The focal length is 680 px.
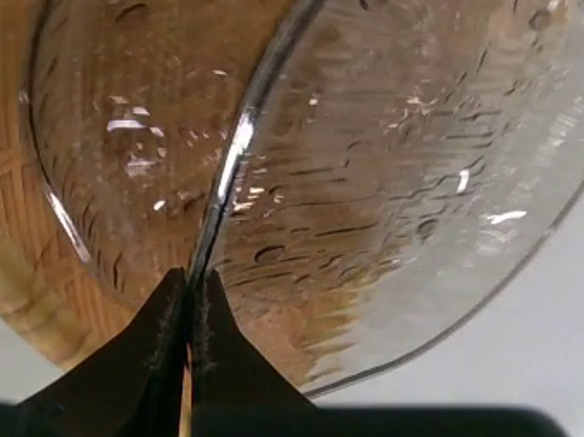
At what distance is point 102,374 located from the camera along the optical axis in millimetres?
86

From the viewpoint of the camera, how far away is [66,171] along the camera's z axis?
0.166 m

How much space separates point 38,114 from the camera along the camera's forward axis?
0.512 ft

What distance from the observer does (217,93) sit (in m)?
0.187

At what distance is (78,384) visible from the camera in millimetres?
82

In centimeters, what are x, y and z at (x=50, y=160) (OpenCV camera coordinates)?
(-6.0, -1.4, 16.2)

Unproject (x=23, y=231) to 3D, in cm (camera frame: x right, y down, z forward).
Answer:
(-6.6, 0.3, 16.0)

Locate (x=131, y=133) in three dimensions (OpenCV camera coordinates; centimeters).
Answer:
(-4.3, -2.3, 17.6)

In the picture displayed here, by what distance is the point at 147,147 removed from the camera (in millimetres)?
180

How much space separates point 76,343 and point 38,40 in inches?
3.15

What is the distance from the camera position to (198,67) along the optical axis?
0.594 feet

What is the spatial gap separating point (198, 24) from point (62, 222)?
63mm

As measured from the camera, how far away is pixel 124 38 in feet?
0.542

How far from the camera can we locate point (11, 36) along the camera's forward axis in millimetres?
143
